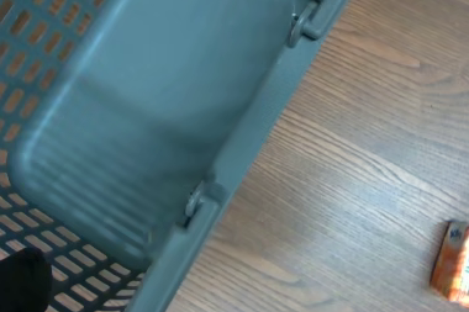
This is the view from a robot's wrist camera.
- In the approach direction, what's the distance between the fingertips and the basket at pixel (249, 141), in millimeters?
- 99 mm ahead.
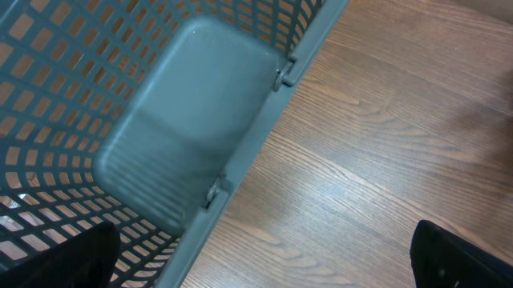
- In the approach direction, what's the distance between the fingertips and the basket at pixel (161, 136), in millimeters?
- 350 mm ahead.
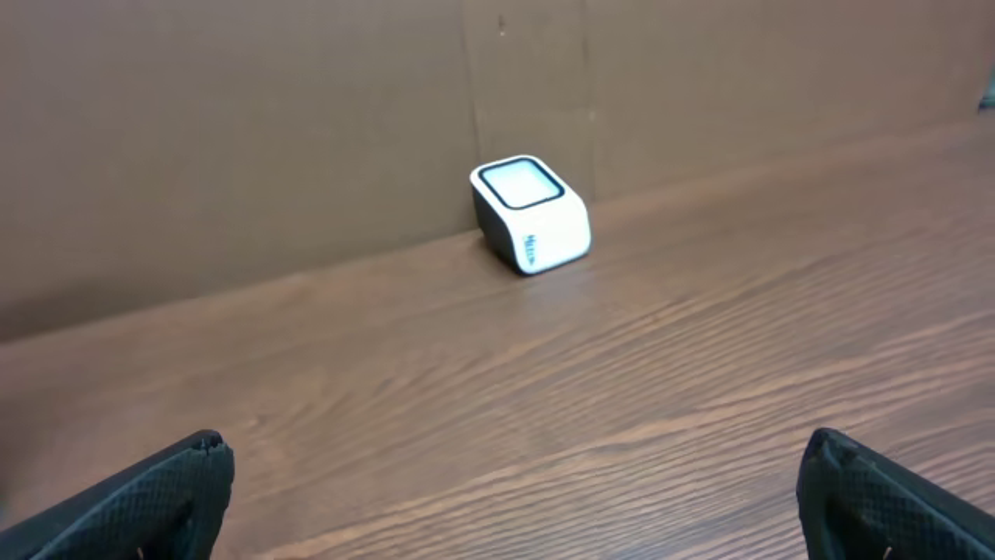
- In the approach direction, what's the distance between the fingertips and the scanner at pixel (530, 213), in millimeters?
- 411 mm ahead.
